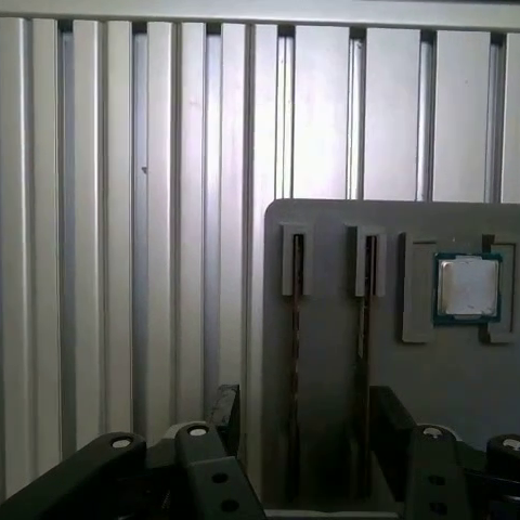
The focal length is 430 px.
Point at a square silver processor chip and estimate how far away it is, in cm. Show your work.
Location: (467, 278)
Edges: (468, 256), (468, 319)
Apparent size = 319 - 256 = 63 px
Physical size ~ 3.3 cm
Distance from the camera = focal length * physical size / apparent size = 430 * 3.3 / 63 = 22.5 cm
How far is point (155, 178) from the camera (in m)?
0.232
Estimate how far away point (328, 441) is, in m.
0.236
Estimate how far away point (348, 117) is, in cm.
23.4
